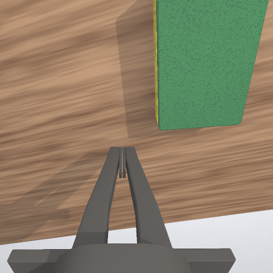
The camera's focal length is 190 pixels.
(1) Compare the depth of pixel (89, 53) and pixel (54, 125); which is closer to the camera?
Solution: Pixel (89, 53).
(2) Depth-wise, pixel (267, 238) or the sponge at pixel (204, 60): which comes first?
Solution: The sponge at pixel (204, 60).
(3) Tell me which of pixel (182, 167) and pixel (269, 263) is more distant from the lens.
Solution: Pixel (269, 263).
(4) the depth at pixel (88, 28)? Measure in cm. No need to be exact.
Solution: ~15 centimetres.
